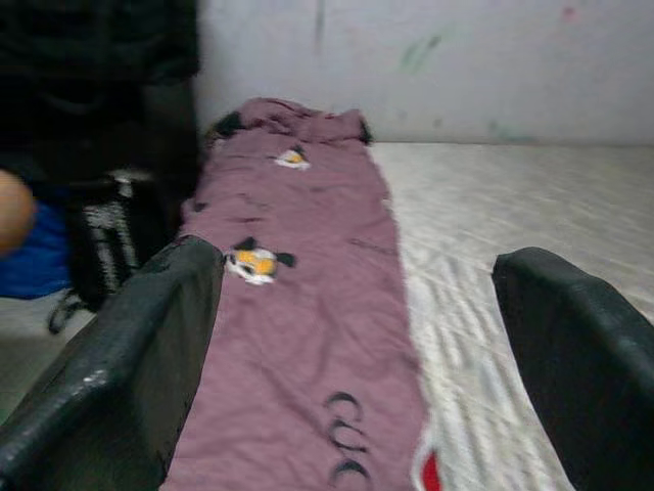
Please tell me the depth of the spot at pixel (x=328, y=34) as seen from the camera.
Answer:
122.0 centimetres
Judge whether the spot at pixel (x=238, y=296) lies more than 100 centimetres away from the camera. Answer yes or no.
Answer:
no
Guess how far the spot at pixel (x=90, y=145) is from the lens.
Answer:
100.5 centimetres
Which one is deeper in the image, the spot at pixel (x=417, y=413) or the spot at pixel (x=259, y=135)?
Answer:
the spot at pixel (x=259, y=135)
Determine the distance from the spot at pixel (x=417, y=413) to the spot at pixel (x=224, y=398).
Answer:
22.3 centimetres
